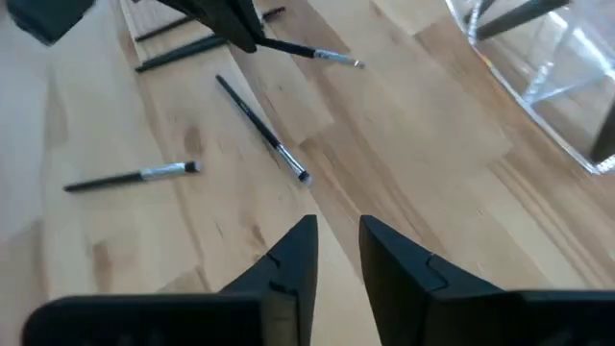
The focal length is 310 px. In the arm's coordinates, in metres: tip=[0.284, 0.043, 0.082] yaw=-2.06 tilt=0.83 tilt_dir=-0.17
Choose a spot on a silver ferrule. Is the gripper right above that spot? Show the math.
Silver ferrule: at (288, 158)
Where the gripper would land: (380, 263)
Error right in the image ≈ -0.060 m
Error up in the image ≈ 0.077 m
Image right, in the arm's axes = (cos(yaw), sin(yaw)) = (cos(-2.06), sin(-2.06)) = (-0.470, -0.883)
Image up, in the arm's axes = (-sin(yaw), cos(yaw)) = (0.883, -0.470)
Move = error right × image right + error up × image up = -0.060 × (-0.470, -0.883) + 0.077 × (0.883, -0.470) = (0.096, 0.017) m
New position = tip + move = (0.284, 0.043) + (0.096, 0.017) = (0.380, 0.060) m
Length of the move = √(0.096² + 0.017²) = 0.097 m
Lined up (within 0.02 m)? 0.097 ≥ 0.02, so no
